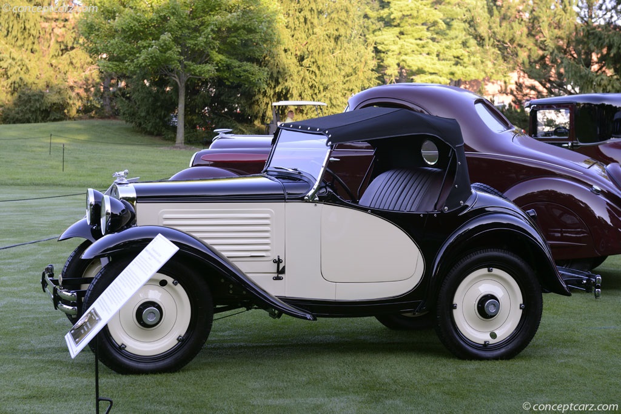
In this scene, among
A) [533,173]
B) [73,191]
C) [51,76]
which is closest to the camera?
[533,173]

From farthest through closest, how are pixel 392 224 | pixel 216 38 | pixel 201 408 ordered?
pixel 216 38 → pixel 392 224 → pixel 201 408

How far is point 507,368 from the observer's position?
4.71 metres

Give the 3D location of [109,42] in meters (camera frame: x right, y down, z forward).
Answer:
(-10.46, -8.58, 37.12)

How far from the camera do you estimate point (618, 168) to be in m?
8.13

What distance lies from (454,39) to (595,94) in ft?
162

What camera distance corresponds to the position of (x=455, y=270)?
192 inches

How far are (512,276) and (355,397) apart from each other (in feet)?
5.18

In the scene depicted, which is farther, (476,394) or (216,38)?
(216,38)

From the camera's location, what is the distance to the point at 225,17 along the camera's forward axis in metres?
36.9

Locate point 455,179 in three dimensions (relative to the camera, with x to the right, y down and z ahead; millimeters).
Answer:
(1007, -194, 4969)

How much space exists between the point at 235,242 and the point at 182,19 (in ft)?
112

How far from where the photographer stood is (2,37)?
1866 inches

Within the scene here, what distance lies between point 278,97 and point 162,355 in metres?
36.8

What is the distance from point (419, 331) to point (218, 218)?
213cm

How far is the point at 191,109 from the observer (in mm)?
42219

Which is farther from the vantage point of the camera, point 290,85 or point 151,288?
point 290,85

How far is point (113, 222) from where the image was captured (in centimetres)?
453

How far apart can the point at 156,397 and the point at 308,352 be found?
139 cm

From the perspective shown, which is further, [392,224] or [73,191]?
[73,191]

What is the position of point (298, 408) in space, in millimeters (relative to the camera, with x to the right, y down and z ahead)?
(-64, 1097, 3889)

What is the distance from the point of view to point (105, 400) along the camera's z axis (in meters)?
3.62

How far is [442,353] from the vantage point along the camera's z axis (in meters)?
5.16
